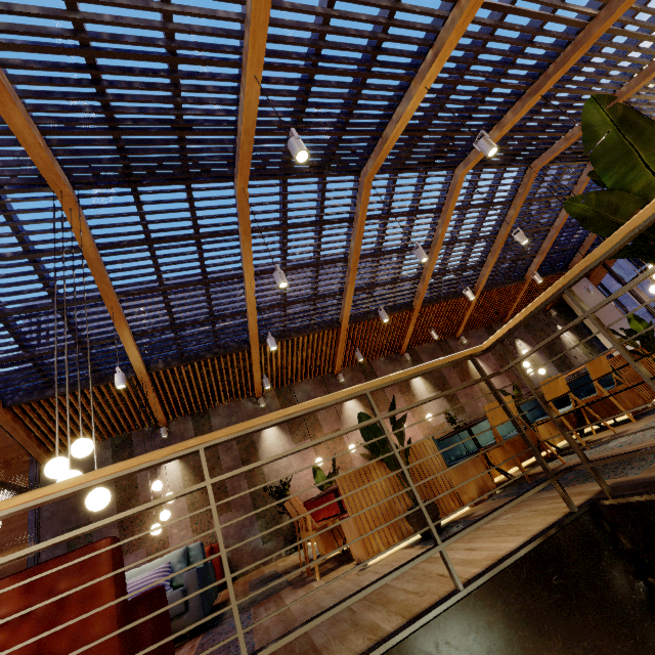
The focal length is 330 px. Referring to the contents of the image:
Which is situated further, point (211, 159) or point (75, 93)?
point (211, 159)

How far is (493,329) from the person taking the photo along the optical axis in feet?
45.1

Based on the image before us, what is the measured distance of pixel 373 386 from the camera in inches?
81.2

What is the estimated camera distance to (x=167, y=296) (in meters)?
7.01

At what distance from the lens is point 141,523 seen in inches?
308

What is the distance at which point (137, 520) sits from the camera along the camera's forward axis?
309 inches

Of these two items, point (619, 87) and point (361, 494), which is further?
point (619, 87)

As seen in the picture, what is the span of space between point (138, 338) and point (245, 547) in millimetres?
5607

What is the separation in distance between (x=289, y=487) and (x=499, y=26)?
33.4ft

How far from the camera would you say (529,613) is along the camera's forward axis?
157cm

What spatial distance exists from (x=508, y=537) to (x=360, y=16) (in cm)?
557

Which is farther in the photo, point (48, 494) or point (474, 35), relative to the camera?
point (474, 35)

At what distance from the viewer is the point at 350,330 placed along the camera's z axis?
1019 cm

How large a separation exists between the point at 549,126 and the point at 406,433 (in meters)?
8.92

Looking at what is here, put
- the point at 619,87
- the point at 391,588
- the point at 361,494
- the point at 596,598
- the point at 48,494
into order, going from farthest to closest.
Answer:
the point at 619,87 → the point at 361,494 → the point at 391,588 → the point at 596,598 → the point at 48,494

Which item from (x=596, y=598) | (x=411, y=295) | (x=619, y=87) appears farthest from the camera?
(x=411, y=295)

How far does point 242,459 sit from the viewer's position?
9.03 meters

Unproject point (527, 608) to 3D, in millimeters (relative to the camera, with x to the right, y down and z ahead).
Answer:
(964, 1353, 1577)

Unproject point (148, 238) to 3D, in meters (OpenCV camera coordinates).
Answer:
(-3.33, -1.65, 6.10)

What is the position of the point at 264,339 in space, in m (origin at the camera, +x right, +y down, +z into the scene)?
(-1.71, 0.32, 8.88)

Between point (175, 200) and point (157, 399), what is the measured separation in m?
5.08

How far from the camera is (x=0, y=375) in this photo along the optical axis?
6.45 meters

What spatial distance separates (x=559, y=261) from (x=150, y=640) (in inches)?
633
